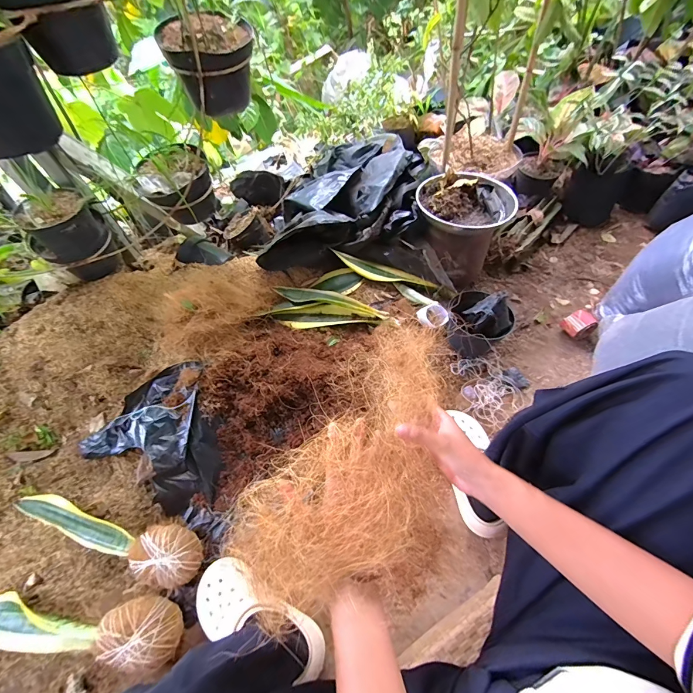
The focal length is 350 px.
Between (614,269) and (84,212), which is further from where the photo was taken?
(614,269)

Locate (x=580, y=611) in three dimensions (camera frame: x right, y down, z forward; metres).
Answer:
(0.257, 0.291, 0.379)

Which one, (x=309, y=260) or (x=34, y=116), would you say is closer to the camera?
(x=34, y=116)

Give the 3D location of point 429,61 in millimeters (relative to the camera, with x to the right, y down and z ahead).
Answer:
(428, -1473, 1783)

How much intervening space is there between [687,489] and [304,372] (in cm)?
62.7

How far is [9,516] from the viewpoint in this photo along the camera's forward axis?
699 mm

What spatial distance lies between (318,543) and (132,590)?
58.5cm

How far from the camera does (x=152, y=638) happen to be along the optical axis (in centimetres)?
57.3

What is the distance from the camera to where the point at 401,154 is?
1.020m

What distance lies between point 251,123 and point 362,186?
137.9 cm

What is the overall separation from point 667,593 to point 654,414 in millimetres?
160

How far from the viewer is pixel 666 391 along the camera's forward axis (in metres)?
0.349

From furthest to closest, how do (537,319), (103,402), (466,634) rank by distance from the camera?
1. (537,319)
2. (103,402)
3. (466,634)

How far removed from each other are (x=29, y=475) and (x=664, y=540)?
105.7 centimetres

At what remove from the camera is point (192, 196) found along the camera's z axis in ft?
2.792

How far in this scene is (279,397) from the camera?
30.33 inches

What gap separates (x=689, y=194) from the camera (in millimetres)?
1046

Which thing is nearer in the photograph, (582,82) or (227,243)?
(227,243)

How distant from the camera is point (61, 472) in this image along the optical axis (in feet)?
2.446

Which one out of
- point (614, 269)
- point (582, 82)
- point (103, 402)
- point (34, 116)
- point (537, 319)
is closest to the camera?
point (34, 116)

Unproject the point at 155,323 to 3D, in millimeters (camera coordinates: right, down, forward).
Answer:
(-478, -58, 864)

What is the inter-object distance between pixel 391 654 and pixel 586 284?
109.9 cm

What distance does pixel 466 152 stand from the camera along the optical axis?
106.8 cm
